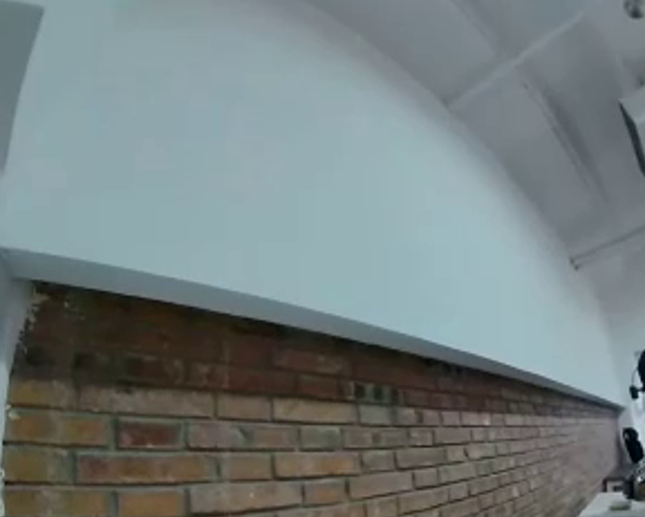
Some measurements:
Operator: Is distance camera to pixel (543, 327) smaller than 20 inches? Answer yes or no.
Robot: no
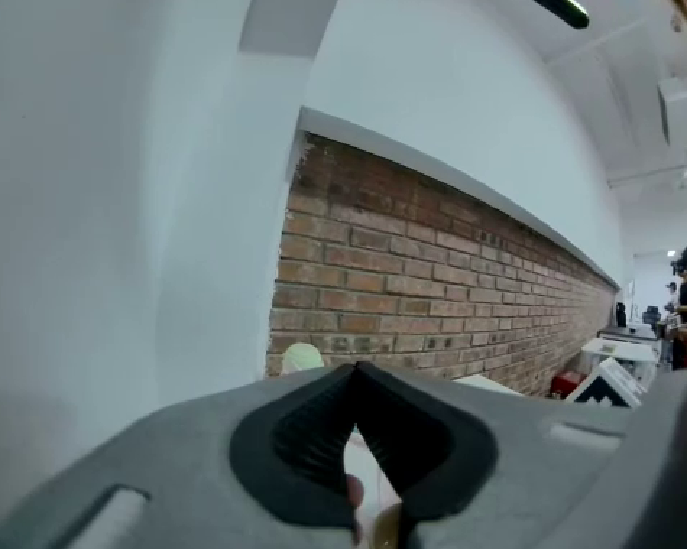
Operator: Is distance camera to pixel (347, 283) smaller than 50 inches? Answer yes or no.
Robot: yes
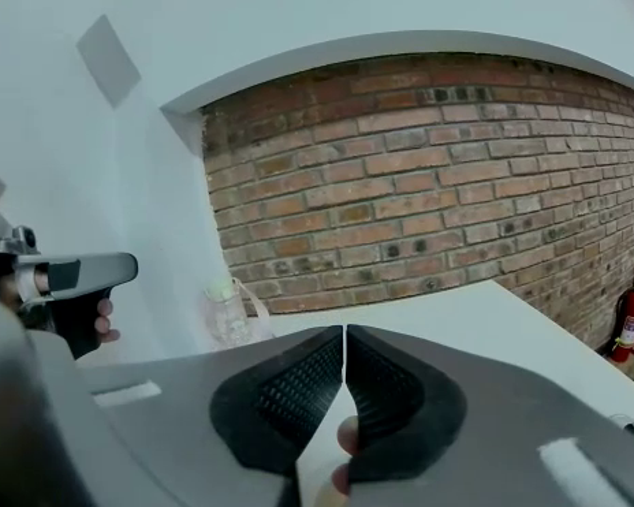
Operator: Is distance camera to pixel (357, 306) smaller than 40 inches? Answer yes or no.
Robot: yes
